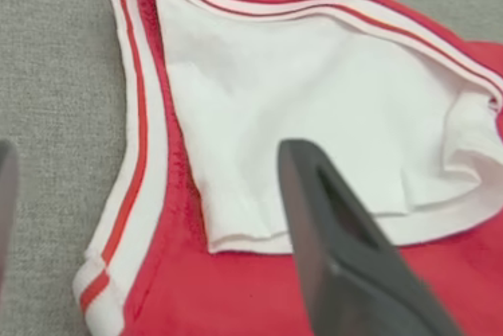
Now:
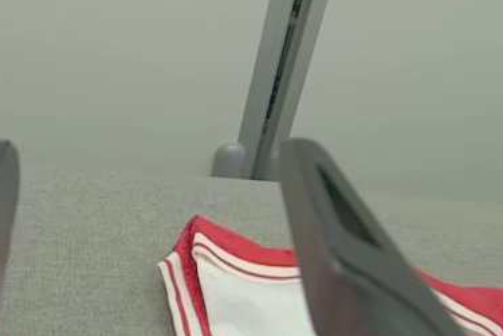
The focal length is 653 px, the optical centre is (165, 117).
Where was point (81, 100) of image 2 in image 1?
out of view
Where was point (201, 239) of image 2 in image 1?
out of view
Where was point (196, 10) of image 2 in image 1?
out of view
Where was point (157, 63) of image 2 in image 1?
out of view
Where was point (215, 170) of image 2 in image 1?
out of view
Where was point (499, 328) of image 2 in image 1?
out of view
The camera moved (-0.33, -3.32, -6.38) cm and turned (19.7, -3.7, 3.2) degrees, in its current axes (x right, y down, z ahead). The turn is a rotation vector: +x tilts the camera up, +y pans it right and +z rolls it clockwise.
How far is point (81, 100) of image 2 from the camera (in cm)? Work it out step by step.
Same point in image 1: out of view, so can't triangulate
Depth by eye ≈ 78.0 cm
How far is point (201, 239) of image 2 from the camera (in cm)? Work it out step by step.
Same point in image 1: out of view, so can't triangulate
Depth by eye ≈ 33.5 cm
